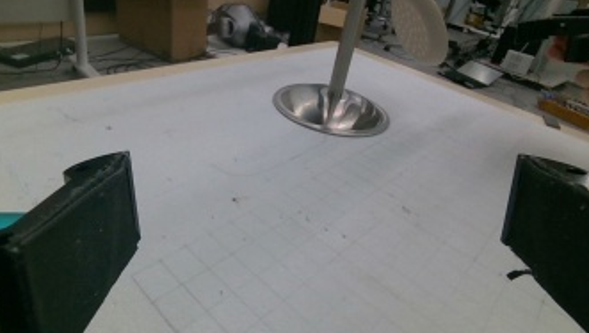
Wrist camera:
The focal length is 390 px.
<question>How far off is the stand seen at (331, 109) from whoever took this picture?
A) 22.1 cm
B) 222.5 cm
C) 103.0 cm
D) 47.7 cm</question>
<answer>D)</answer>
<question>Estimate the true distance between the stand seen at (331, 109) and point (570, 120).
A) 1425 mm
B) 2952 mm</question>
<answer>B)</answer>
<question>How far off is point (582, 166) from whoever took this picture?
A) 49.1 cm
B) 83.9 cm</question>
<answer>A)</answer>
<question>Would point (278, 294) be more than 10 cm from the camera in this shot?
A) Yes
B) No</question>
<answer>A)</answer>
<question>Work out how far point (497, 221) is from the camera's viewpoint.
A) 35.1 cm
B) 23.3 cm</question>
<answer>A)</answer>
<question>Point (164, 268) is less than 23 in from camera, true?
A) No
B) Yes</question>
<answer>B)</answer>
